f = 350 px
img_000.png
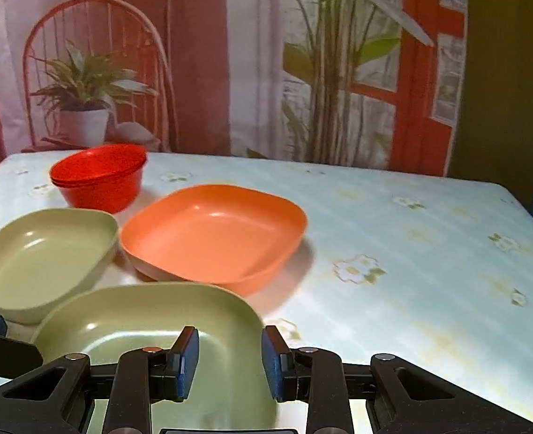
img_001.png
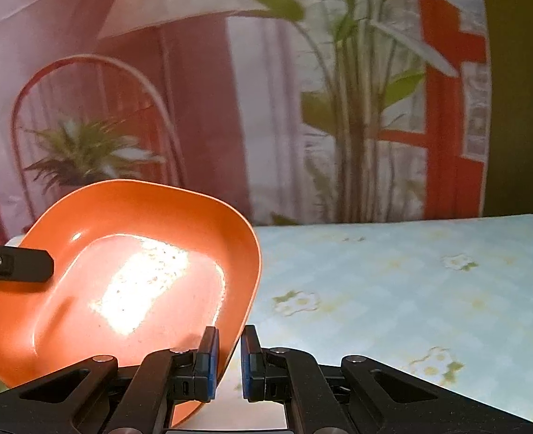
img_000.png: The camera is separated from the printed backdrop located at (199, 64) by 568 millimeters.
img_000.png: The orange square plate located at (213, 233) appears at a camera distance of 332 millimeters.
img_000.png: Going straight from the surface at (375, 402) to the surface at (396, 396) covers 13 millimeters.
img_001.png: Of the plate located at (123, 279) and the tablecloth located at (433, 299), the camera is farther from the tablecloth.
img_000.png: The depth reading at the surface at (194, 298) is 196 millimeters.
